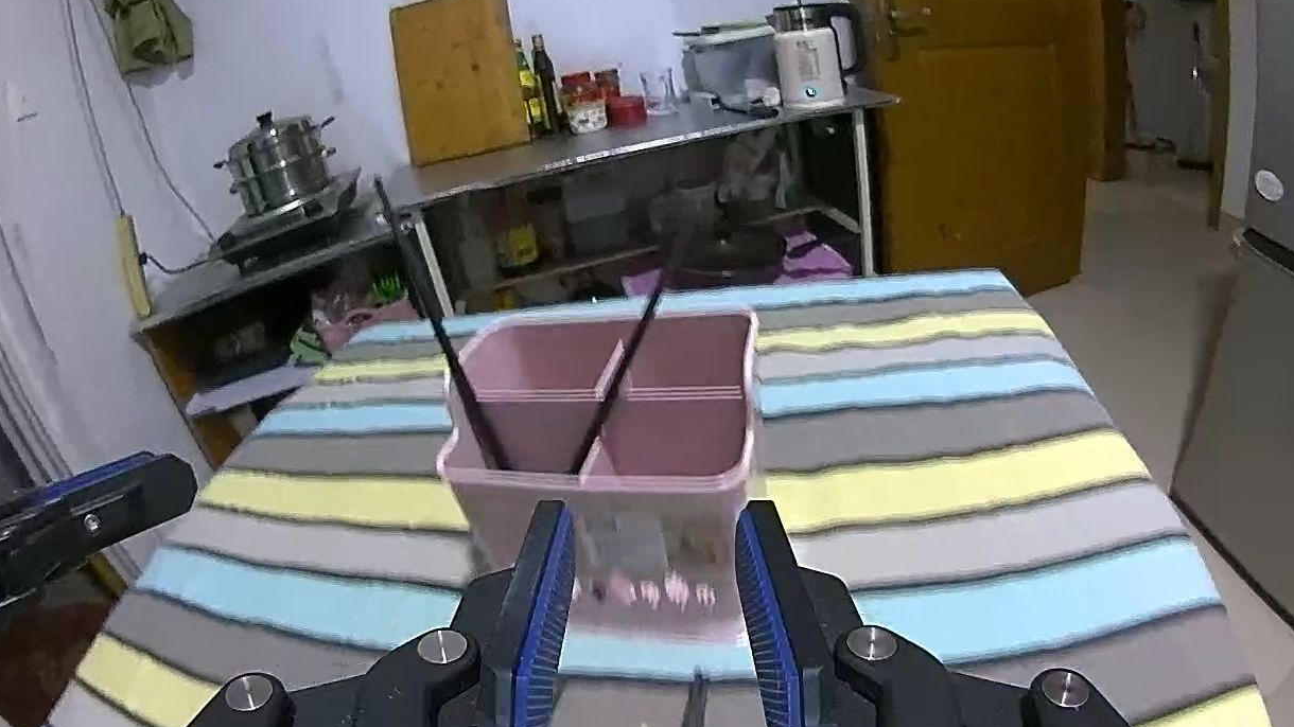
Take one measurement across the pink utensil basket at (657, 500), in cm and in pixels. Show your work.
Real size: about 16.4 cm
Edges: (585, 628), (605, 318)
Apparent size = sqrt((605 - 585)^2 + (628 - 318)^2) = 311 px
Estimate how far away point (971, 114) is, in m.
1.533
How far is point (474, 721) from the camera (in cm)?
6.6
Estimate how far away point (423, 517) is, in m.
0.428
